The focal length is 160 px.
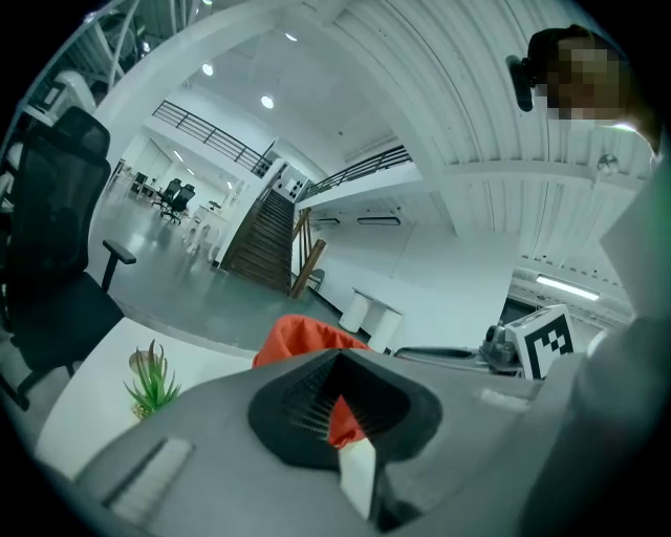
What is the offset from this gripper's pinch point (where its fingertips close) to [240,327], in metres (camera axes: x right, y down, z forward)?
(-0.927, 0.496, 1.204)

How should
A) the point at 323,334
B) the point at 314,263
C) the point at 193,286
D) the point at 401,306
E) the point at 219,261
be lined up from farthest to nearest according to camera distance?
the point at 314,263 > the point at 401,306 > the point at 219,261 > the point at 193,286 > the point at 323,334

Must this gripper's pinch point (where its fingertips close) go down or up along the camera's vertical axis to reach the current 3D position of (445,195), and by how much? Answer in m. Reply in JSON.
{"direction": "up", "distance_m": 1.037}

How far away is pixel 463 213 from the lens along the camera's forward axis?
6.402 ft

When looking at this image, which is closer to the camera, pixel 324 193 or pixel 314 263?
pixel 314 263

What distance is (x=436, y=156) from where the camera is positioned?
1.402m

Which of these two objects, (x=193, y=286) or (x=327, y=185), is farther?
(x=327, y=185)

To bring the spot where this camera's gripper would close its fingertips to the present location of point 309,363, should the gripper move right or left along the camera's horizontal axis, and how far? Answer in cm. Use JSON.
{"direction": "left", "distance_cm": 2.5}

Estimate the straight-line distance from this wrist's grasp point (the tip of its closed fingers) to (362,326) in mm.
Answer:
3021

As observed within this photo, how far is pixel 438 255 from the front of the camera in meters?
2.462

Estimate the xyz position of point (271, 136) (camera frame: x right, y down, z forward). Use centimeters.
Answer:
(-232.6, -465.7, 431.6)

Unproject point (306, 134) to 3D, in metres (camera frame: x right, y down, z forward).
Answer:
(-1.037, -4.536, 4.297)

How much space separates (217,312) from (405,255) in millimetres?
3033

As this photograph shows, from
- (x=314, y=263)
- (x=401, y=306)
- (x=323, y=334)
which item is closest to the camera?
(x=323, y=334)

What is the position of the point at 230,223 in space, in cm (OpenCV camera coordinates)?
(-170.2, -73.0, 217.4)

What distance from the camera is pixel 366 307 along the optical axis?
2730mm

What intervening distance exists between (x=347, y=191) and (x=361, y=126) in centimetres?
256.3

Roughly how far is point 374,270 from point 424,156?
226.0cm

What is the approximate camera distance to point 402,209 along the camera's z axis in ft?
9.457

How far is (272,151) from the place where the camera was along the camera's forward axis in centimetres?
452.2

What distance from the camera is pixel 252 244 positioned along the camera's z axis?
2.956 meters

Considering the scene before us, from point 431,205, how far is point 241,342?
316.8 cm

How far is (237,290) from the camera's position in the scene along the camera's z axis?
1.987 metres

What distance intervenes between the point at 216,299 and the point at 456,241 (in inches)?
139.87

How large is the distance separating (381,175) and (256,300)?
2746 millimetres

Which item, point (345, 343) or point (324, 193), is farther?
point (324, 193)

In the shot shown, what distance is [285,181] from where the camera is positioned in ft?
17.454
